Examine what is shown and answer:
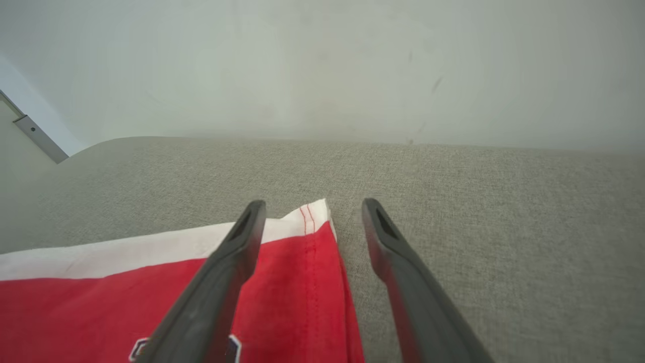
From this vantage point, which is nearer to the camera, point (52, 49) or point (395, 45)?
point (395, 45)

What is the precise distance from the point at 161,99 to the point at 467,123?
0.567 meters

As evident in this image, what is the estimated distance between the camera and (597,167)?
140 mm

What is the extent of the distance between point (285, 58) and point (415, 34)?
17.9 centimetres

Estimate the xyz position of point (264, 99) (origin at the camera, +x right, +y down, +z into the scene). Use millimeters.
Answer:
(-99, -172, 418)

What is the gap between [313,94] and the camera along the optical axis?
0.376m

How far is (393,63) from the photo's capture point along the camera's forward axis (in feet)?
0.996

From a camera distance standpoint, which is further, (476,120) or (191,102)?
(191,102)

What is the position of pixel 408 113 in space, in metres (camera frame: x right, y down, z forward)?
(0.117, -0.119, 0.337)

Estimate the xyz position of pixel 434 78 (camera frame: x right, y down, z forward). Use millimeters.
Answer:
(135, -147, 296)

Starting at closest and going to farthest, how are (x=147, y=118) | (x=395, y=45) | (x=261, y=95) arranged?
1. (x=395, y=45)
2. (x=261, y=95)
3. (x=147, y=118)

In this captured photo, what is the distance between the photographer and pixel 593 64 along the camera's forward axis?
0.225m

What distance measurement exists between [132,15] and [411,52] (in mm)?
467

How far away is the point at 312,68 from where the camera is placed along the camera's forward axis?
350mm

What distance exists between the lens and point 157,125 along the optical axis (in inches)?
22.20

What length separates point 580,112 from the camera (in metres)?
0.255

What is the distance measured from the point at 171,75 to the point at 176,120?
0.103m

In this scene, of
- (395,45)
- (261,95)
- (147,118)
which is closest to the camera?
(395,45)

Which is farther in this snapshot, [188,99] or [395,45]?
[188,99]

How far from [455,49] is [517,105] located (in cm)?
9.6

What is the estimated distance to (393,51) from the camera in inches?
11.61

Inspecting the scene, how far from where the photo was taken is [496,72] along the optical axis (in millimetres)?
266

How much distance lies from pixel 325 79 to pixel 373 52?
0.249ft
